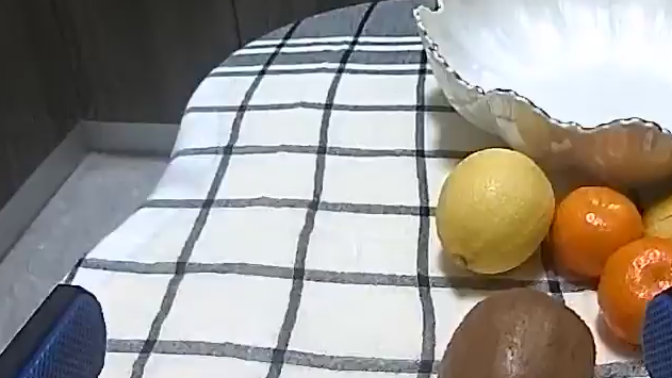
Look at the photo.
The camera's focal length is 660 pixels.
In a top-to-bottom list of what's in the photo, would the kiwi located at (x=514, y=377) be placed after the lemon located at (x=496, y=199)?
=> Yes
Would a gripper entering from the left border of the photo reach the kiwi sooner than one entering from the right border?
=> No
